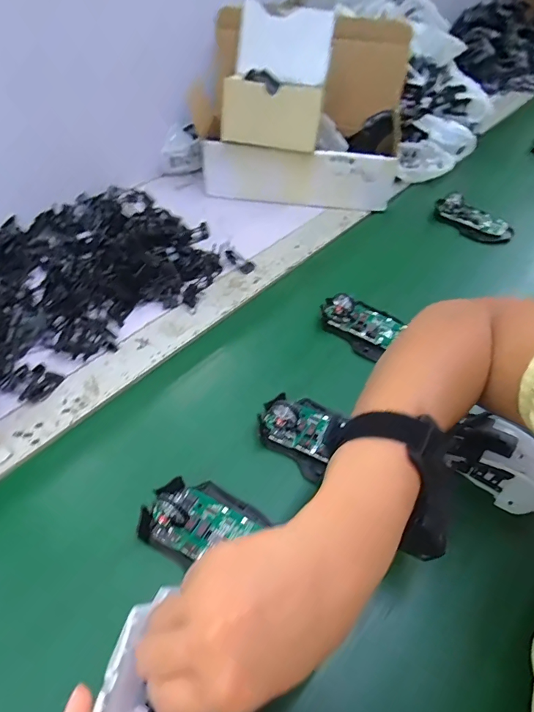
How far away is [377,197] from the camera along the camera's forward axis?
2.120 feet

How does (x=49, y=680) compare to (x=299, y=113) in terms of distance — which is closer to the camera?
(x=49, y=680)

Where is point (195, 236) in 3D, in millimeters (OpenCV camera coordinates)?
(-92, -146, 565)

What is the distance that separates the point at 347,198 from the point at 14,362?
492 millimetres

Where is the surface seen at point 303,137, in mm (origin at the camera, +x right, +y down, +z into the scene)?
(47, -274, 590)

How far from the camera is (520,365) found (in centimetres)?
27.0

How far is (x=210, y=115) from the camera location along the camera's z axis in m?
0.675

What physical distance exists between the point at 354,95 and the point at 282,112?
159 millimetres

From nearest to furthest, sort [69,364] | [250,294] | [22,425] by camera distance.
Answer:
[22,425] < [69,364] < [250,294]

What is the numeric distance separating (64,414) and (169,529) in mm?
153

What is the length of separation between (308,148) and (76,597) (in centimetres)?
59.5

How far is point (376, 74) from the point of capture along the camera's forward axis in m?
0.646

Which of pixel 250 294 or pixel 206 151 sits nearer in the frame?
pixel 250 294

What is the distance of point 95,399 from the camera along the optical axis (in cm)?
38.2

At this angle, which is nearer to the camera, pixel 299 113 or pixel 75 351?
pixel 75 351

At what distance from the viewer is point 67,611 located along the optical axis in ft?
1.093

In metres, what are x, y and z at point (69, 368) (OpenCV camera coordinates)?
(-0.192, 0.016, 0.406)

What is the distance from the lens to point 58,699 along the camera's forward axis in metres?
0.278

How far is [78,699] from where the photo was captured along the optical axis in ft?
0.547

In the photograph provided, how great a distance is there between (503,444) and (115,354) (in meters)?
0.367

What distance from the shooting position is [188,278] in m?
0.508

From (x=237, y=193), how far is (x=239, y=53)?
0.566ft

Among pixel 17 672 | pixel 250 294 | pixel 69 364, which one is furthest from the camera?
pixel 250 294
